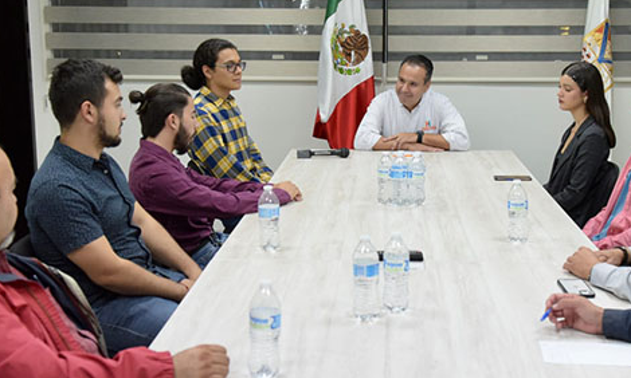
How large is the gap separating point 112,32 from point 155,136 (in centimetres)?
289

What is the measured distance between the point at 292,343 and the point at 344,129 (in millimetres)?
3910

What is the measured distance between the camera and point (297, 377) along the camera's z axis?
161 cm

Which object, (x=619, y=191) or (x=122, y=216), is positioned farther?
(x=619, y=191)

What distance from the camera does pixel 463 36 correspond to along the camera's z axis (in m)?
5.67

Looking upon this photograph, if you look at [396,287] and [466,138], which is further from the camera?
[466,138]

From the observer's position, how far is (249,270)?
2354 millimetres

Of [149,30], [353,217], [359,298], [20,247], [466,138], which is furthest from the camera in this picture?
[149,30]

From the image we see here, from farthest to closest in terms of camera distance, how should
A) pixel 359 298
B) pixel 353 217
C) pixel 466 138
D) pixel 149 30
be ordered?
pixel 149 30 → pixel 466 138 → pixel 353 217 → pixel 359 298

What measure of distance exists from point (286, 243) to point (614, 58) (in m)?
3.82

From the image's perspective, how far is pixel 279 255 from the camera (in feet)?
8.25

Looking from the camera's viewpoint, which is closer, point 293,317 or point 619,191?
point 293,317

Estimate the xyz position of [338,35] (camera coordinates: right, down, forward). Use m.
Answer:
(0.16, -1.02, 5.53)

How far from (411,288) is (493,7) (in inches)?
155

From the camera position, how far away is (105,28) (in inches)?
231

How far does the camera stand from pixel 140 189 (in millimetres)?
3226

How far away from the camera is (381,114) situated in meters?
4.93

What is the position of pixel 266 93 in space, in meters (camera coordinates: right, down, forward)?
(-0.34, -0.67, 5.85)

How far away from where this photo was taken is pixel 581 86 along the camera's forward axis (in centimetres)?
390

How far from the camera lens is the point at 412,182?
3246mm

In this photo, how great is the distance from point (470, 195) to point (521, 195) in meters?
0.57

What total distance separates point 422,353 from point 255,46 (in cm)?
433

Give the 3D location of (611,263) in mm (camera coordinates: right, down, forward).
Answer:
(859, 216, 2362)
